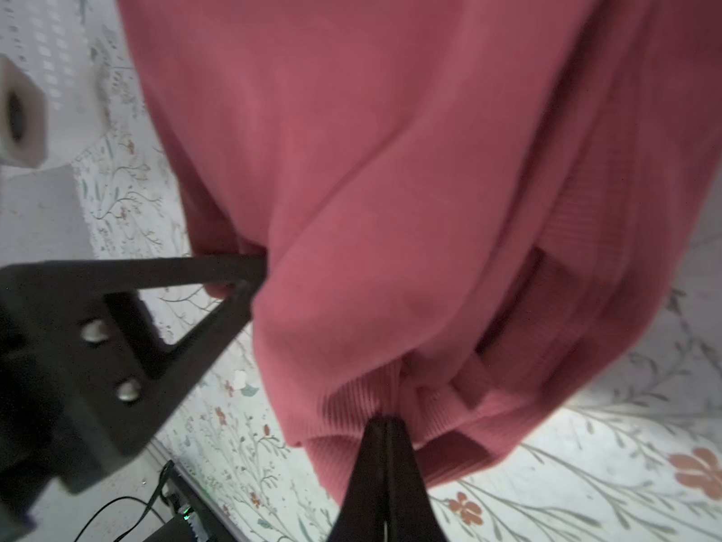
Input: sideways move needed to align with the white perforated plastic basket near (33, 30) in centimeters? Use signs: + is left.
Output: 29.4
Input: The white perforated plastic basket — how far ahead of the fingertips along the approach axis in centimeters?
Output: 25.1
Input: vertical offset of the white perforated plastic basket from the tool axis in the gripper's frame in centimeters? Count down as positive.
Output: -13.7
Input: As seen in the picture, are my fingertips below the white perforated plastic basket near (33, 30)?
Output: yes
